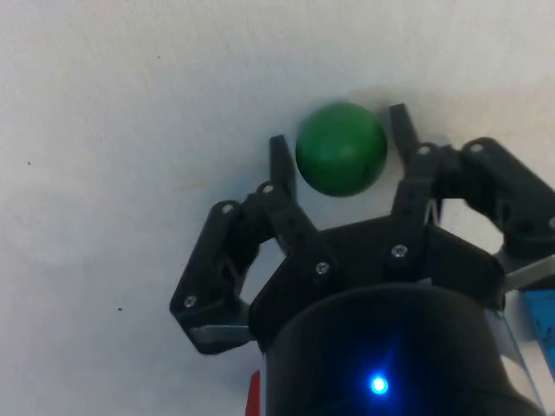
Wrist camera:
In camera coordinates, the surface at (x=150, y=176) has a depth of 29.2 centimeters.
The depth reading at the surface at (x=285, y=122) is 26.7 centimeters.
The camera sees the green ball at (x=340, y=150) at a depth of 23.7 centimeters.
